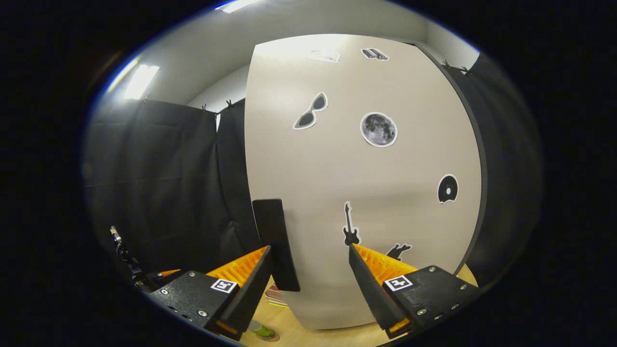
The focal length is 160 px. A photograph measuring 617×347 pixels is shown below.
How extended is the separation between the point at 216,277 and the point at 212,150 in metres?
1.05

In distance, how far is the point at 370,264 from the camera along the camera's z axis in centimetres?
10.4

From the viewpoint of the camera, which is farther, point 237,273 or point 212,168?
point 212,168

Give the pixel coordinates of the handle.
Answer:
(275, 241)

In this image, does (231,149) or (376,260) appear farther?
(231,149)

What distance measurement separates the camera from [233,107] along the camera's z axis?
37.39 inches

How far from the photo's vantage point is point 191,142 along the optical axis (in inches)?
29.27

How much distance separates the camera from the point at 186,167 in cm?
70.5

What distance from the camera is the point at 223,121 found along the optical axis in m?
0.95

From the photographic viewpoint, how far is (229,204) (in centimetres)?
93.4

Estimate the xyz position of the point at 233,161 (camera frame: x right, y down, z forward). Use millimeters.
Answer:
(-494, -119, 918)

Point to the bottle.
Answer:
[263, 330]

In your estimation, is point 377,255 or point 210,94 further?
point 210,94

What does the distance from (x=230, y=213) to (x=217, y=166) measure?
375mm

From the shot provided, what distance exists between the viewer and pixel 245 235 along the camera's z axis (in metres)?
1.01

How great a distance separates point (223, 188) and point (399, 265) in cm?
106.0

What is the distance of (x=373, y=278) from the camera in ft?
0.27

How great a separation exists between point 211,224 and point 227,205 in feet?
0.63

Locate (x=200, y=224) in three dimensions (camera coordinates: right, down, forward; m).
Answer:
(-0.674, 0.333, 0.740)
